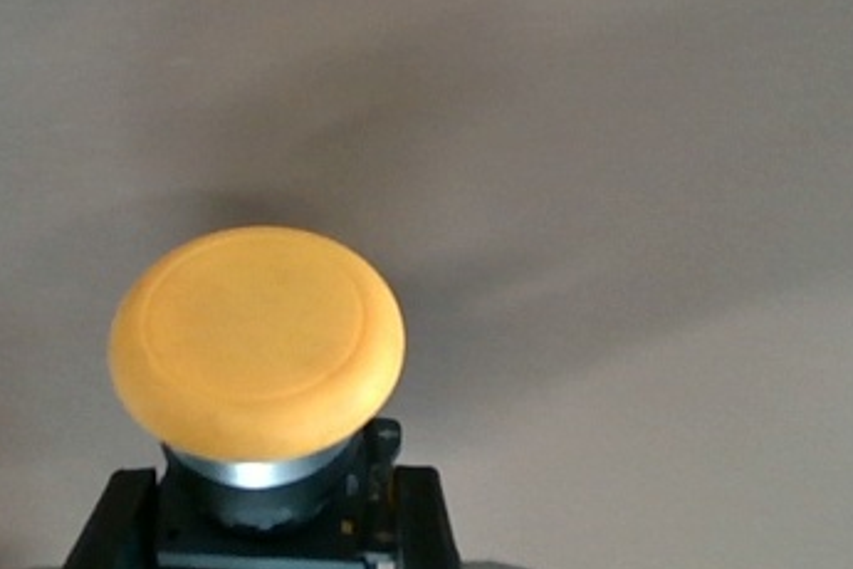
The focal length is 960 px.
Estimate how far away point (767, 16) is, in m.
0.139
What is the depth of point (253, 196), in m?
0.157
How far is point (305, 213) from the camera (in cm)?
15.9
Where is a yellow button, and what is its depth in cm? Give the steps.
Position in the image: (260, 340)
Endpoints: (112, 345), (401, 345)
Size in pixels = 401 - 112 = 289 px
Physical size ~ 3.7 cm
Depth = focal length * physical size / size in pixels = 960 * 3.7 / 289 = 12.3 cm
